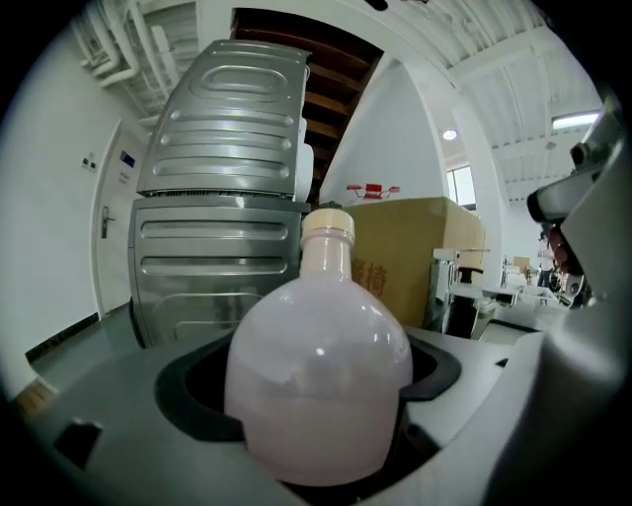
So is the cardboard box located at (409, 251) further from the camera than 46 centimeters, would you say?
no
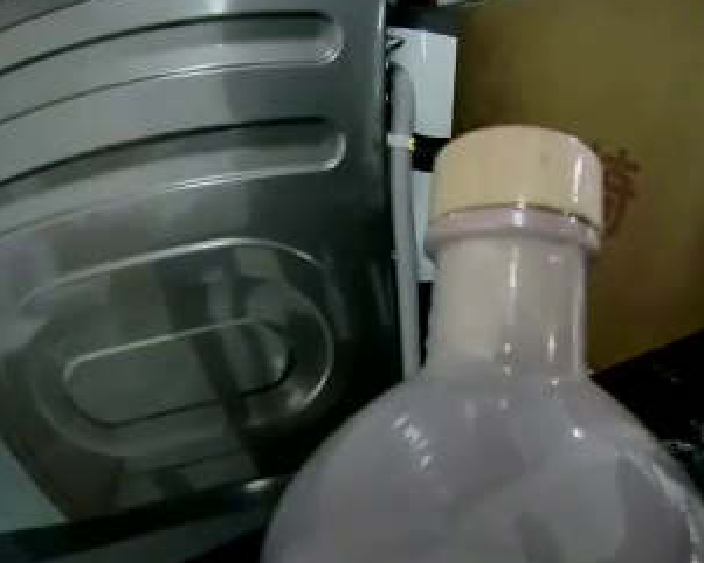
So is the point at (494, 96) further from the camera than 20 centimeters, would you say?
yes
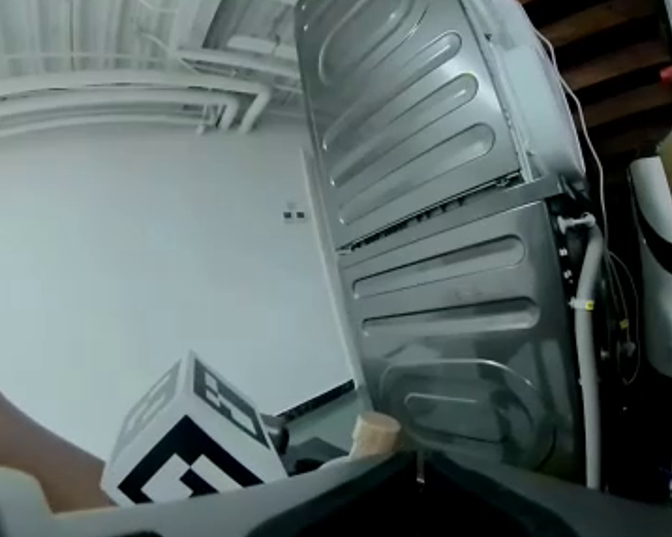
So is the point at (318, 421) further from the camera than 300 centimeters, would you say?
no
